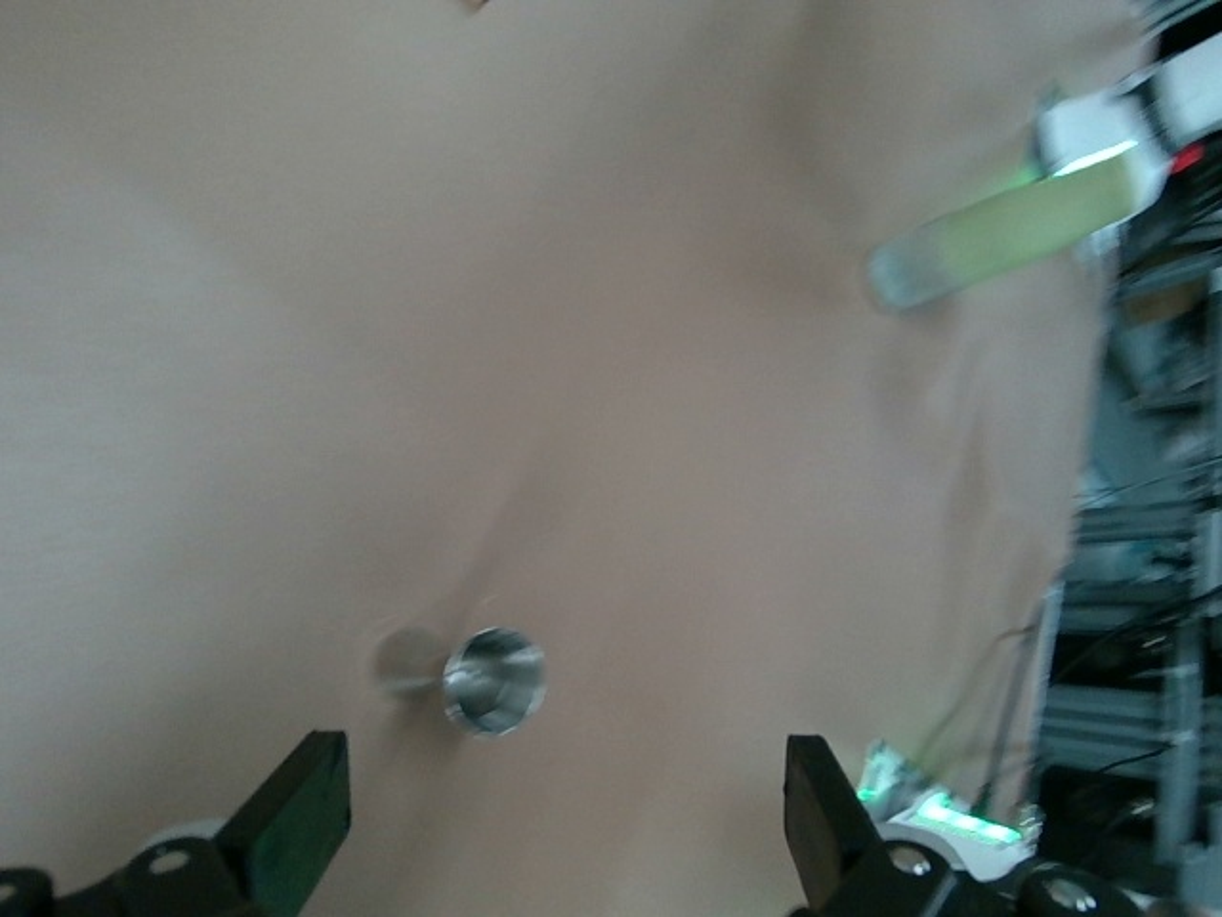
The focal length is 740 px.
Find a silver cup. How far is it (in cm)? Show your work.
Location: (489, 679)
Edges: (378, 680), (542, 683)
Span in the image = sqrt((542 - 378)^2 + (683 - 680)^2) = 164 px
True span ≈ 9.9 cm
Distance = focal length * true span / span in the image = 740 * 9.9 / 164 = 44.7 cm
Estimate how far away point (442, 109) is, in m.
0.493
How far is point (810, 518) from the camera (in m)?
0.650
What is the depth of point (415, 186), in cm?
47.4
